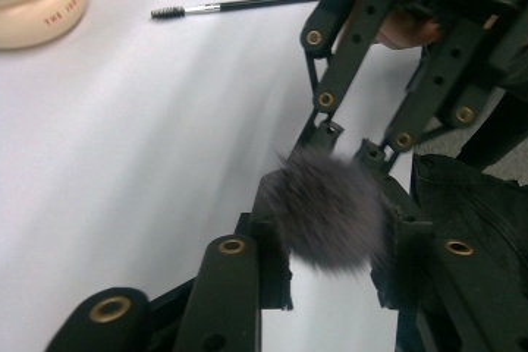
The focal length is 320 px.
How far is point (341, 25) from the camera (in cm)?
12.3
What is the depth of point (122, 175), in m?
0.20
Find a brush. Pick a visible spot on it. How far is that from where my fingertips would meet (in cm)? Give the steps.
Where the fingertips would meet: pixel (325, 197), depth ≈ 11.4 cm
Brush: pixel (321, 194), depth ≈ 8.0 cm
Forward = object depth - fingertip depth = 8.0 - 11.4 = -3.4 cm
Right of the fingertips ≈ -0.4 cm
Down from the fingertips ≈ -0.3 cm
Distance = √(forward² + right² + down²) = √((-3.4)² + (-0.4)² + (-0.3)²) = 3.4 cm
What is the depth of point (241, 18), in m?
0.28
